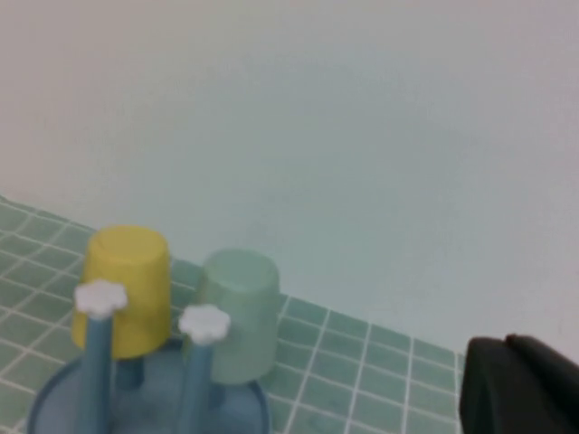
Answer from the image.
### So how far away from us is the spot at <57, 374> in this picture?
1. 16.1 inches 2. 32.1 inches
1.

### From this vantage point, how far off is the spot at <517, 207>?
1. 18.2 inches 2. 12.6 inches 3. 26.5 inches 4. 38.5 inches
1.

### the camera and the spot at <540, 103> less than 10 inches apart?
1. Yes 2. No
2.

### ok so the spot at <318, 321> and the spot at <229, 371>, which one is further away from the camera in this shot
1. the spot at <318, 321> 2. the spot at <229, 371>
1.

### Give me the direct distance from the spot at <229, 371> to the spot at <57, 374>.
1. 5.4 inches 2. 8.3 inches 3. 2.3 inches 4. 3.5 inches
1.

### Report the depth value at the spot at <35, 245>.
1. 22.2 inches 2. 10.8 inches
1.

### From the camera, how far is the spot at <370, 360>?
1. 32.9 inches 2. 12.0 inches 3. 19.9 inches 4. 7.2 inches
3.

